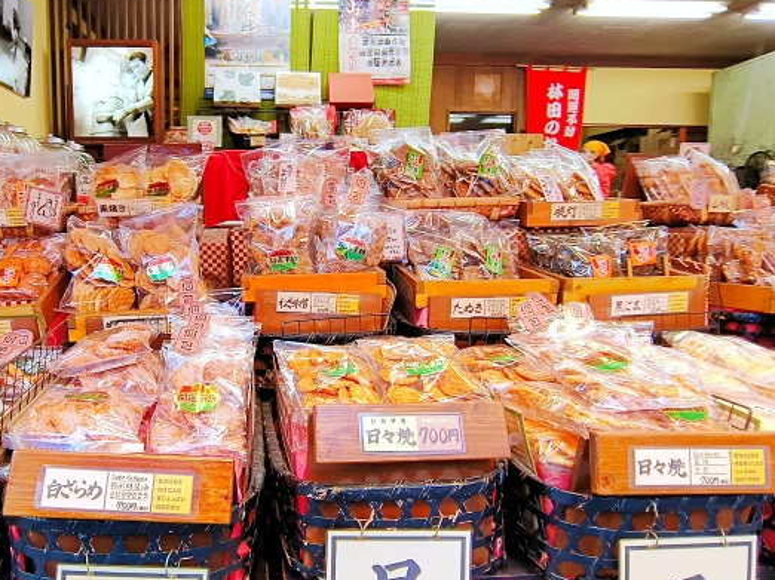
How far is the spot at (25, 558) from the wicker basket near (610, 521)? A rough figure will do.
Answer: 91 centimeters
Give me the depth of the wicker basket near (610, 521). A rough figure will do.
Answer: 112 centimeters
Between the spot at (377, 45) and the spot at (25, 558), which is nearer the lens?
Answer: the spot at (25, 558)
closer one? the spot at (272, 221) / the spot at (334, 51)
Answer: the spot at (272, 221)
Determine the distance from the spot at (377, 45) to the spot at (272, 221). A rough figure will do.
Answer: 424 centimeters
